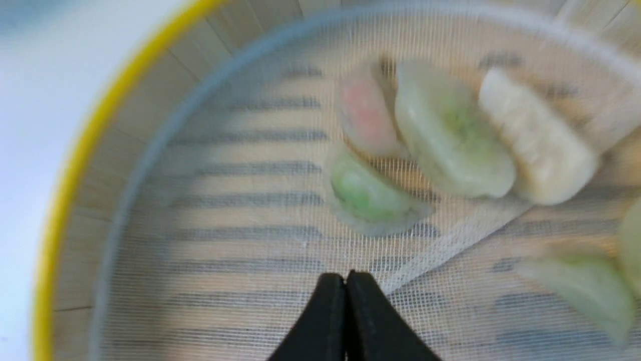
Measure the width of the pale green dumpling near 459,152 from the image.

Roughly 28mm

